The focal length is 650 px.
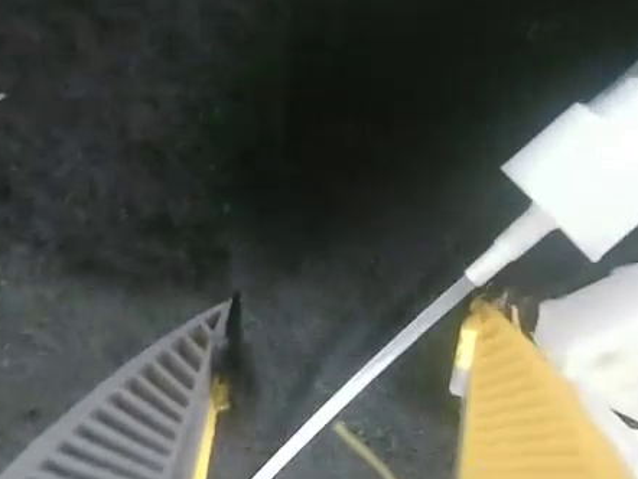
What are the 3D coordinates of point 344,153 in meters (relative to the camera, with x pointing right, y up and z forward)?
(0.005, 0.018, 0.134)

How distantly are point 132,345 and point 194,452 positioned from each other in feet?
0.18

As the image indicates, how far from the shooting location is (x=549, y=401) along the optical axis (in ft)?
0.34

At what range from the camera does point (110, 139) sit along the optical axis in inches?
5.15

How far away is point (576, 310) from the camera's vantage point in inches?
5.52

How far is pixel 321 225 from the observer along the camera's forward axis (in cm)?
14.2

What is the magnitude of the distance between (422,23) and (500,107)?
0.02 metres

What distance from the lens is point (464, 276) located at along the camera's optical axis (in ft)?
0.49

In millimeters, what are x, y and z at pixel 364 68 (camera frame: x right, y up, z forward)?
(9, 33, 126)

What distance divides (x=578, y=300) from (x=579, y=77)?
0.05 meters

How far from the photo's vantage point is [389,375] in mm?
161

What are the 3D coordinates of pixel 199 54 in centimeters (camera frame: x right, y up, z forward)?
(-2.3, 3.5, 12.4)

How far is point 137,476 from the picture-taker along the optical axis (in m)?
0.09

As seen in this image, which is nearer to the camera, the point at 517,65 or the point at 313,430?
the point at 517,65

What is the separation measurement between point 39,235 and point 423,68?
0.286 feet

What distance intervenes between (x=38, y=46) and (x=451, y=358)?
112 millimetres

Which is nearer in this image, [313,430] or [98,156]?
[98,156]

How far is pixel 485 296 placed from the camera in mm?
149

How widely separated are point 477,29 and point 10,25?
8.7cm

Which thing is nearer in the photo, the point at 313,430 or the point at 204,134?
the point at 204,134

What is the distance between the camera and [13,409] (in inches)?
6.34
